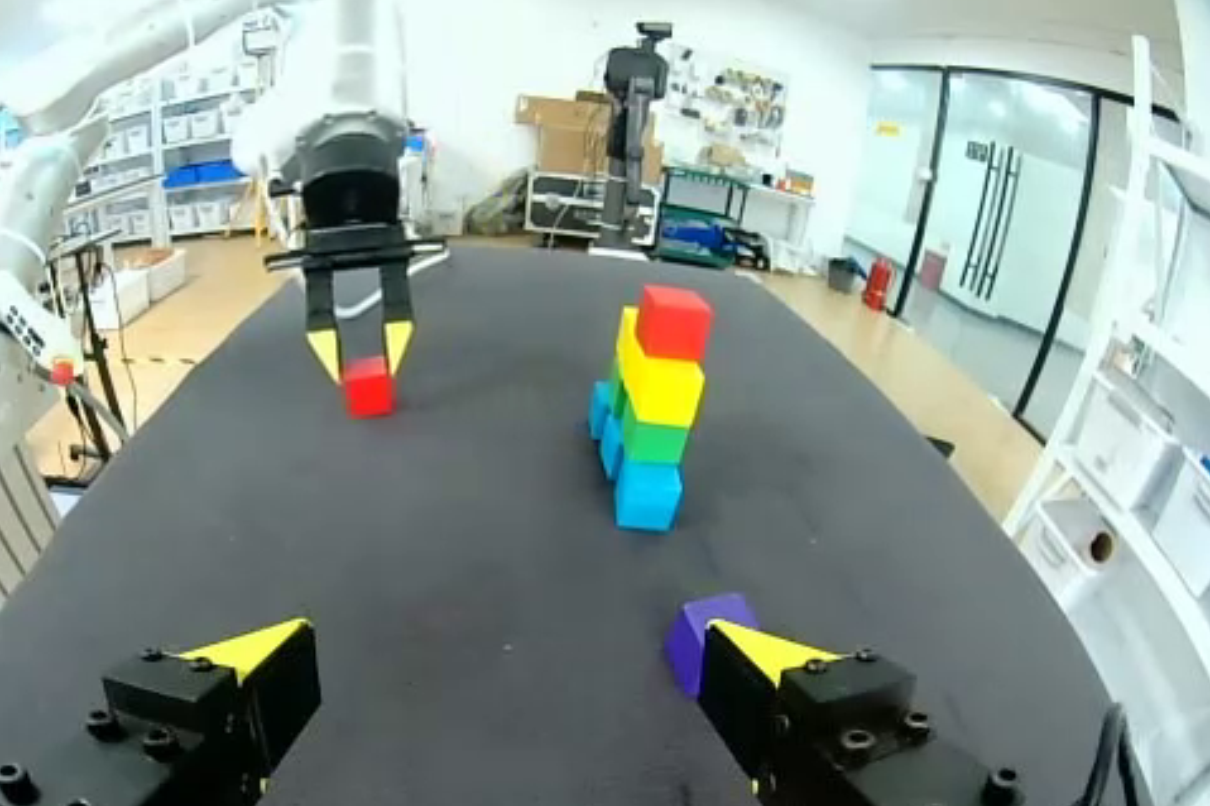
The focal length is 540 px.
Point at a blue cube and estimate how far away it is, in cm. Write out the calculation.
Pixel: (650, 486)
Edges: (617, 495), (680, 495)
Size in the image = 680 - 617 = 63 px
Real size ≈ 3.4 cm
Depth = focal length * real size / size in the image = 540 * 3.4 / 63 = 29.1 cm
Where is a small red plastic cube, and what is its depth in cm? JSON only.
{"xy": [370, 385], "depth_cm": 35.1}
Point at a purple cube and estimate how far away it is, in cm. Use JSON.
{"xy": [683, 648], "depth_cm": 20.6}
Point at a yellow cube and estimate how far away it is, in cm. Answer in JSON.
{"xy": [660, 385], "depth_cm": 25.9}
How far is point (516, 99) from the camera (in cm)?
376.8
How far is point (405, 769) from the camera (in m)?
0.167
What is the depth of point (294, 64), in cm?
32.6
